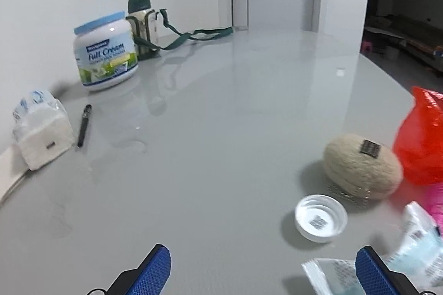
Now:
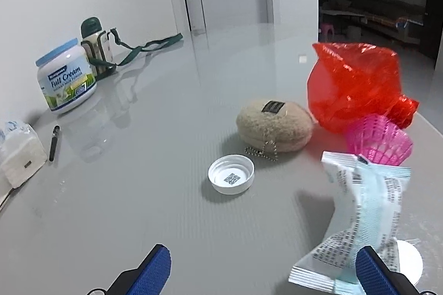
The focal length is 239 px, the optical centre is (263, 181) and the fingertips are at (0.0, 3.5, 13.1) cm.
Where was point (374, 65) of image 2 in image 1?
out of view
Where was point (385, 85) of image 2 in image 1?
out of view
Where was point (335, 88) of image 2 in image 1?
[429, 142]
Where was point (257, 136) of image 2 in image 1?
[351, 178]
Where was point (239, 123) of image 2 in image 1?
[330, 158]
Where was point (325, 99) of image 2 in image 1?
[416, 150]
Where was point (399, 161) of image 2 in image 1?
out of view
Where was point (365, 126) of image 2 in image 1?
out of view
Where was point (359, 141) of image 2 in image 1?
[440, 205]
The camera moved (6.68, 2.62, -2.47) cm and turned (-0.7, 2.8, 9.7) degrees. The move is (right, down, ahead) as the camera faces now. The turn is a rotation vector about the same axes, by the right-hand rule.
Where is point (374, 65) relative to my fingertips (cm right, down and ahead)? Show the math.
Same point in image 1: out of view, so can't triangulate
Depth ≈ 18.7 cm
Right of the camera ≈ 10.3 cm
Down from the camera ≈ -10.9 cm
From the fingertips = (right, down, depth) − fingertips = (10.3, -10.9, 18.7) − (0.0, 3.5, 13.1) = (10.3, -14.4, 5.6) cm
Between the fingers? no
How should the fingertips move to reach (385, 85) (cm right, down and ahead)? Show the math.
Same point in image 1: out of view, so can't triangulate
Depth ≈ 18.8 cm
Right of the camera ≈ 11.3 cm
Down from the camera ≈ -8.9 cm
From the fingertips = (right, down, depth) − fingertips = (11.3, -8.9, 18.8) − (0.0, 3.5, 13.1) = (11.3, -12.4, 5.7) cm
Between the fingers? no
